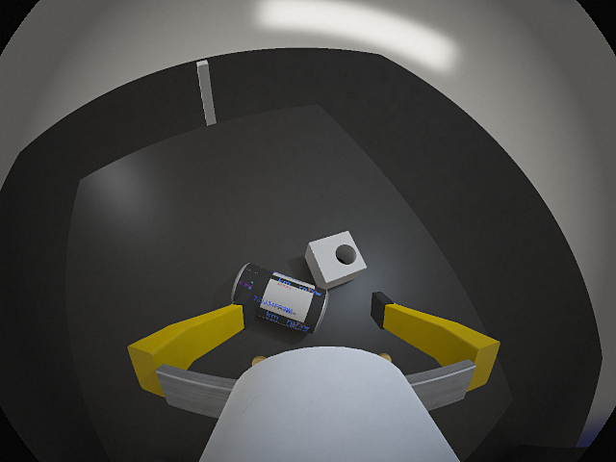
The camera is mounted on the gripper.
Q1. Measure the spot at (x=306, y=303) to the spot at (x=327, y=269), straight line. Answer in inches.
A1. ~2.5 inches.

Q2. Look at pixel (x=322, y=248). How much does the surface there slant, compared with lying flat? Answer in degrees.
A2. ~0°.

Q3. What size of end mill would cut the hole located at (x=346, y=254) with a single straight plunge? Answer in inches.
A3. ~1.3 inches.

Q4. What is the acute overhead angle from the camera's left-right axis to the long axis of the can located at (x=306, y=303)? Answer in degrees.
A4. ~17°.

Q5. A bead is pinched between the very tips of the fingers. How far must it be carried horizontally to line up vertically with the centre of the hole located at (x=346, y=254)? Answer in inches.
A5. ~4.8 inches.

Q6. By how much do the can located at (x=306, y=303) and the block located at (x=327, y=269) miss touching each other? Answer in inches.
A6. ~0.2 inches.

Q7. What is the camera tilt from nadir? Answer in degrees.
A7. ~31°.

